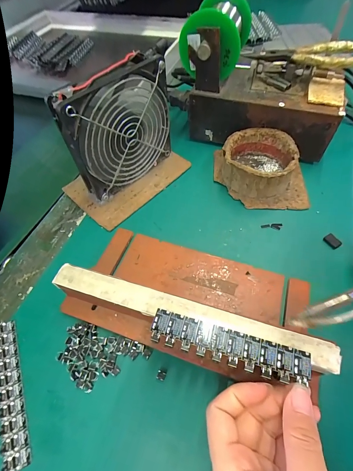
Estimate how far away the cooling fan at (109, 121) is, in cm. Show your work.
Edges: (47, 106), (166, 44)
Physical size ≈ 14.6 cm
Size in the image = sqrt((166 - 47)^2 + (106 - 44)^2) = 134 px
Focal length ≈ 250 px
Distance = focal length * physical size / size in the image = 250 * 14.6 / 134 = 27.2 cm
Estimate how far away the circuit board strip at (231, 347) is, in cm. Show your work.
Edges: (151, 324), (311, 375)
Physical size ≈ 11.6 cm
Size in the image = sqrt((311 - 151)^2 + (375 - 324)^2) = 168 px
Distance = focal length * physical size / size in the image = 250 * 11.6 / 168 = 17.3 cm
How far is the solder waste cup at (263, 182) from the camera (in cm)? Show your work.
Edges: (213, 175), (302, 176)
Physical size ≈ 10.8 cm
Size in the image = sqrt((302 - 213)^2 + (176 - 175)^2) = 89 px
Distance = focal length * physical size / size in the image = 250 * 10.8 / 89 = 30.3 cm
